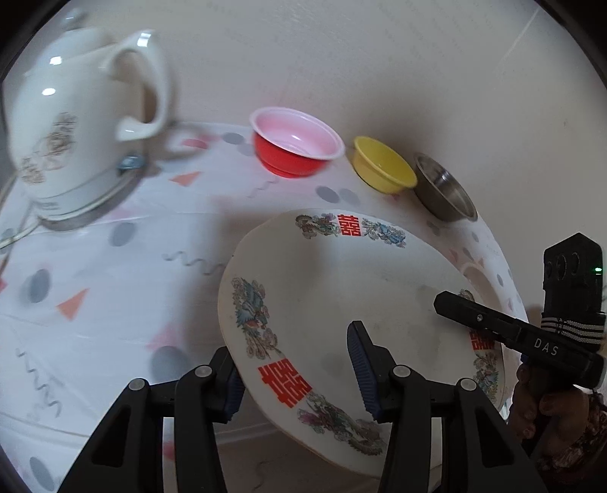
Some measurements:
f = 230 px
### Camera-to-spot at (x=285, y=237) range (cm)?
14 centimeters

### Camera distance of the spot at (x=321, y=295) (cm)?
15 centimeters

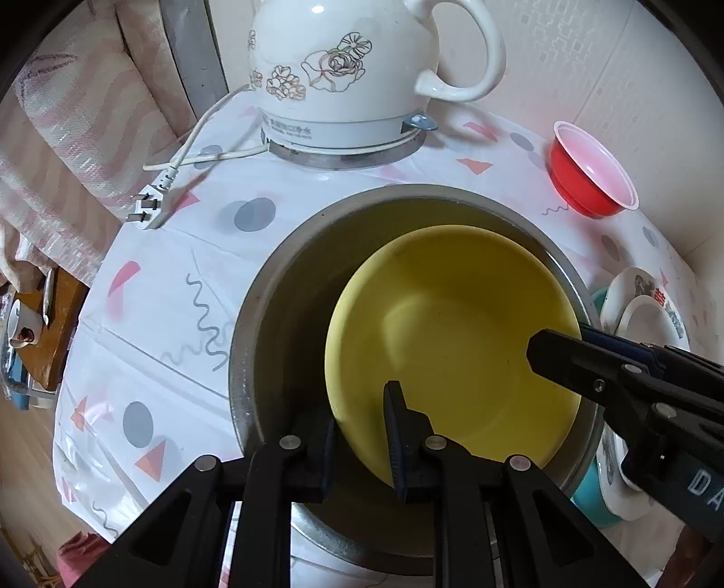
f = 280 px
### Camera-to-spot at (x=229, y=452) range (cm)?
13 centimeters

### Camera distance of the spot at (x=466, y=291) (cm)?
13 centimeters

